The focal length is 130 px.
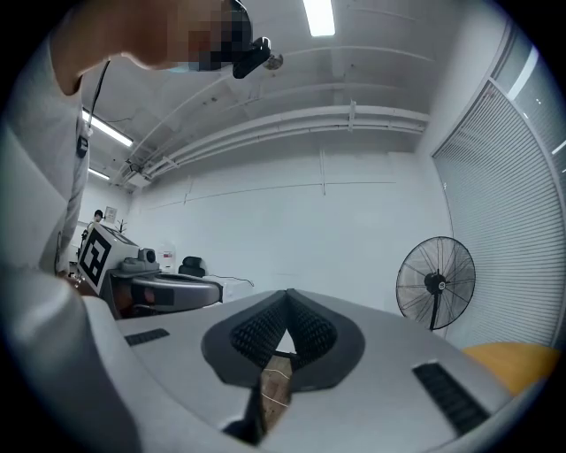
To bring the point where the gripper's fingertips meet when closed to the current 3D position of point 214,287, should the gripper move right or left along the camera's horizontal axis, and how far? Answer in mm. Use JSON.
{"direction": "left", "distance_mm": 84}

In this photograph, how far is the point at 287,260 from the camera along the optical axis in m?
1.571

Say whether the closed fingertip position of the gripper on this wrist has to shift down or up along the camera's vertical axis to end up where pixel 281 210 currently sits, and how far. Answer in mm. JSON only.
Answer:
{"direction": "up", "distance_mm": 245}

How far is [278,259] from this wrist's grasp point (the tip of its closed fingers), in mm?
1545

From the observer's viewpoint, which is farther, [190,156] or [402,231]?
[190,156]

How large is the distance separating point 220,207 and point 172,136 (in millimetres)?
2293

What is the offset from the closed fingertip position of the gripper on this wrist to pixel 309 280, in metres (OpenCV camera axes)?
(0.294, 0.583, 1.347)

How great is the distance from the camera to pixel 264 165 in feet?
6.507

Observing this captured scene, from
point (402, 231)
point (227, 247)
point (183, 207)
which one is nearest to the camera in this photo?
point (402, 231)

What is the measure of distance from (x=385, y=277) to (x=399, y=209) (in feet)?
2.679

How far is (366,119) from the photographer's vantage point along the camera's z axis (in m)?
1.206

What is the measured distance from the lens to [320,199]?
162.2 cm

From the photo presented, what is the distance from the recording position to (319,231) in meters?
1.543

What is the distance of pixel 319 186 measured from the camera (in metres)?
1.664

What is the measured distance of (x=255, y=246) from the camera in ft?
5.657

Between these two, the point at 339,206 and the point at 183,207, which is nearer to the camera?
the point at 339,206

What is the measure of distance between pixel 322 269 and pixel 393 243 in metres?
0.867

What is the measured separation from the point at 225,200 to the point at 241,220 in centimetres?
50.2

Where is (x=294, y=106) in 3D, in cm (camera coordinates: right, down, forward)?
(16.4, -189.3, 174.6)

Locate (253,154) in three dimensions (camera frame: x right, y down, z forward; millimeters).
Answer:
(-533, -1204, 2116)

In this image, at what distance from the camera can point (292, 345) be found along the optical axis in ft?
4.346

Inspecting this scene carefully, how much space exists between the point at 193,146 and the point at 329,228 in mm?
2384

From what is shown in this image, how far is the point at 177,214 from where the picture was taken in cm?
239.8

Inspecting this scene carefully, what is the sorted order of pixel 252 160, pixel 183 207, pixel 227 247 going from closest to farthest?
pixel 227 247 < pixel 252 160 < pixel 183 207

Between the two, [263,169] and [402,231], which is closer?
[402,231]

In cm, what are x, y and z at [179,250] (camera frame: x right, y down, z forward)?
(-201.6, 49.5, 217.0)

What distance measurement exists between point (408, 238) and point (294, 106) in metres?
2.468
